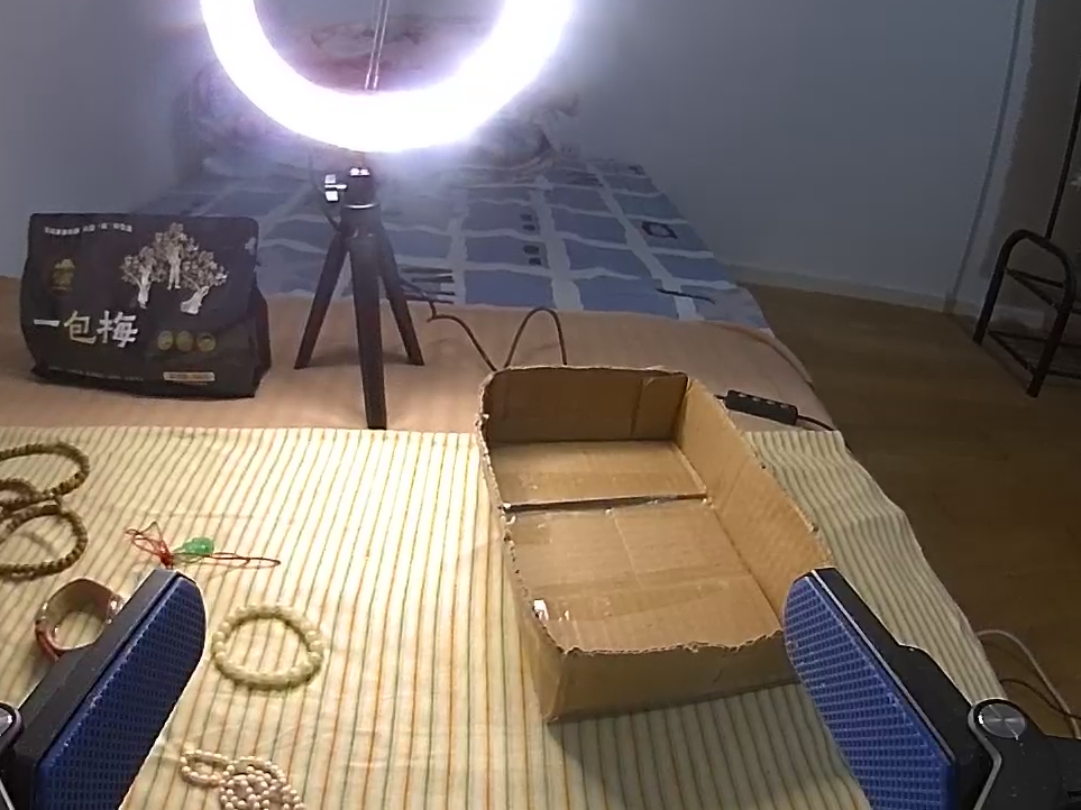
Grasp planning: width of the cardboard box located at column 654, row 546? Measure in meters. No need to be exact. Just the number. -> 0.18
